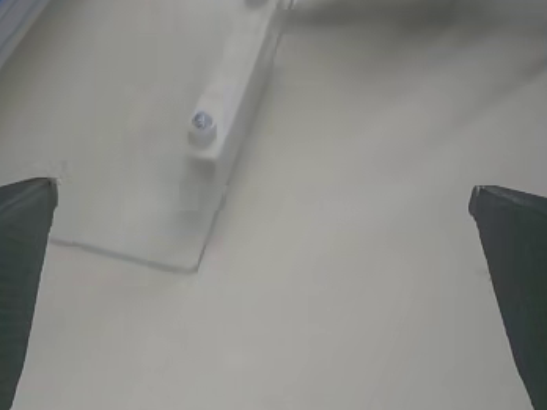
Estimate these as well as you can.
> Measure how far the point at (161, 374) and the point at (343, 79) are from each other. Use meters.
~0.183 meters
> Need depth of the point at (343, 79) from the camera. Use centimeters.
~33.9 centimeters
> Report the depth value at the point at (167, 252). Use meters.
~0.274 meters
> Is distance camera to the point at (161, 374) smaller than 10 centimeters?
no
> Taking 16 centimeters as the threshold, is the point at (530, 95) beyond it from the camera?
yes
